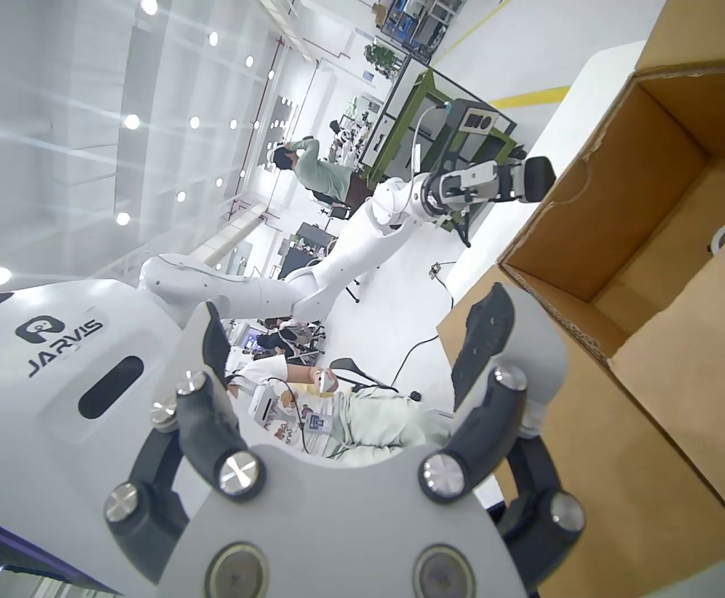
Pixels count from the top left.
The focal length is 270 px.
Which object, the spot at pixel x=484, y=257 or the spot at pixel x=116, y=348, has more distance to the camera? Reply in plain English.
Farther: the spot at pixel x=484, y=257
Tell me the distance between the camera and the spot at pixel x=297, y=210. Answer in mm. Reply in plain English.
Around 5033 mm.
What distance is there between the spot at pixel x=297, y=210 and the spot at pixel x=582, y=404? Answer in mm. Reply in plain English.
Just about 5225 mm.
Give the range difference of the spot at pixel x=231, y=311 relative to the spot at pixel x=582, y=404. Answer in mm. Reply in plain English.
Around 337 mm, I think.
The spot at pixel x=546, y=478 and the spot at pixel x=341, y=325: which is further from the camera? Reply in plain English.
The spot at pixel x=341, y=325, it's more distant.
